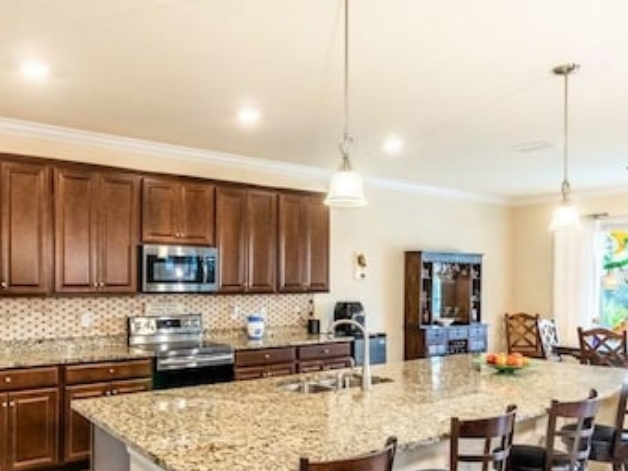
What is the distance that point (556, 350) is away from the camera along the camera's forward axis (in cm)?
691

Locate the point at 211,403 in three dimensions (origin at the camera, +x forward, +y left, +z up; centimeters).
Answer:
(250, 48, -78)

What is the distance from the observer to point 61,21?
8.87 ft

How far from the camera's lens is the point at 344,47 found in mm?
3113

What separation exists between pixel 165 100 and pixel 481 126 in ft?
8.33

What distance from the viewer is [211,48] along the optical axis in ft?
10.3

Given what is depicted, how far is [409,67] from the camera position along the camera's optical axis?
3.53 m

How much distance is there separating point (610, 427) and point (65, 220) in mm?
3882

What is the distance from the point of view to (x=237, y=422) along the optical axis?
2.19m

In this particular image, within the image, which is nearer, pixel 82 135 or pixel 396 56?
pixel 396 56

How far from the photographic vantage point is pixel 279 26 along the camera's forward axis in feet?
9.56

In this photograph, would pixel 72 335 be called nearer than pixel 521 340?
Yes

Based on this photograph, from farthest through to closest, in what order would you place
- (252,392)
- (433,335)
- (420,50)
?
(433,335) > (420,50) > (252,392)

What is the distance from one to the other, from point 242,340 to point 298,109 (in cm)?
224

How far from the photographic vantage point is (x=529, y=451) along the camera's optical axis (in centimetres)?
285

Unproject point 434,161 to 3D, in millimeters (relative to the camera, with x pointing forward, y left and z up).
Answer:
(6136, -1201, 735)

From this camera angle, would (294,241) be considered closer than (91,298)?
No

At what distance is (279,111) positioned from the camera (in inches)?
168

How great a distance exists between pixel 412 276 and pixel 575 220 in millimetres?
3357

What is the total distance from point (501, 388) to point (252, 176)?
3490 millimetres

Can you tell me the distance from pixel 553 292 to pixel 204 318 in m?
5.27

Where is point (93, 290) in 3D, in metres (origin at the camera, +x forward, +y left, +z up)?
(4.28, 1.78, -0.44)

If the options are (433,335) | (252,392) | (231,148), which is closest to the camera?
(252,392)
